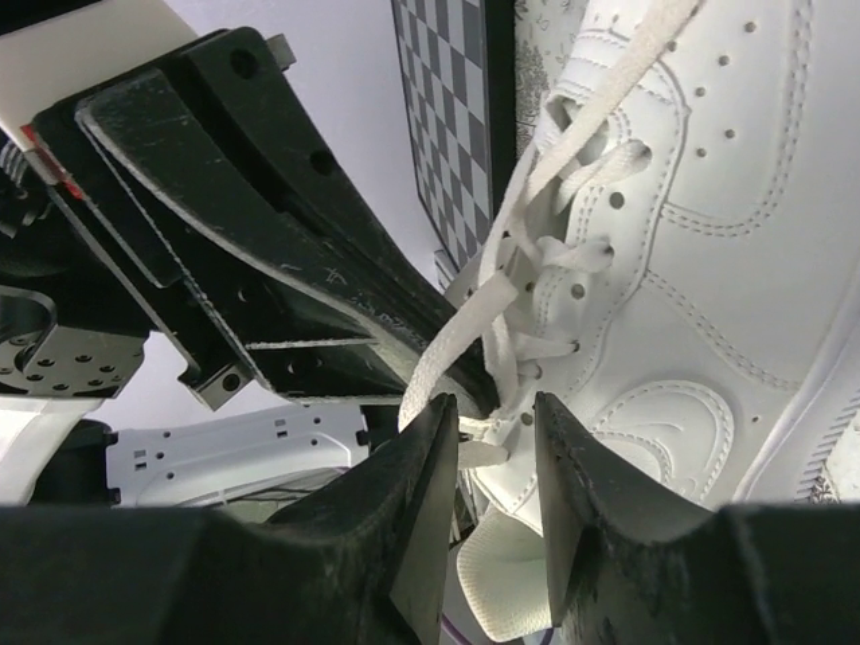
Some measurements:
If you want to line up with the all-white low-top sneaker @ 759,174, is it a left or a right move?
Right
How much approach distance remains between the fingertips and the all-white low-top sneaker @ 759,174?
About 0.8 inches
